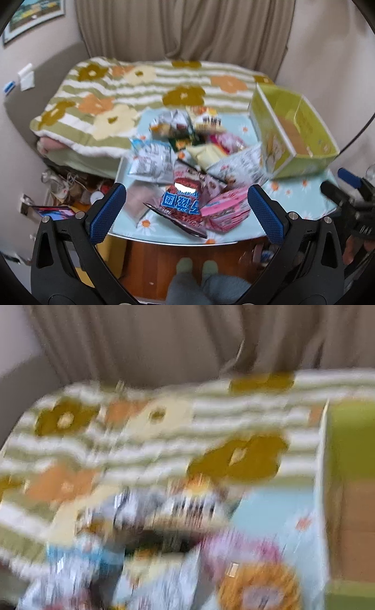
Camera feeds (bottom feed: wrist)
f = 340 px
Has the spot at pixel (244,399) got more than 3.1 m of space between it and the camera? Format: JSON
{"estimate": false}
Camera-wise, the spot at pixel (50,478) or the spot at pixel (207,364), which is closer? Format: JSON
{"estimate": "spot at pixel (50,478)"}
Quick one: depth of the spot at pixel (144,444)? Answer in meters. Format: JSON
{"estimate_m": 1.2}
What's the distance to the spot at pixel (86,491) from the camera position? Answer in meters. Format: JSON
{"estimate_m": 1.0}
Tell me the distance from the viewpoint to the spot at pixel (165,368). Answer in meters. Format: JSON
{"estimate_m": 1.7}
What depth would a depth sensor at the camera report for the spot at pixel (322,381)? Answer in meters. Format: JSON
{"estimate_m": 1.2}
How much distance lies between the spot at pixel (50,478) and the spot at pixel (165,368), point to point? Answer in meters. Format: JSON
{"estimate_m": 0.9}
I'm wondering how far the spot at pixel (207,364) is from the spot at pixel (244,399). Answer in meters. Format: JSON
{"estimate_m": 0.5}
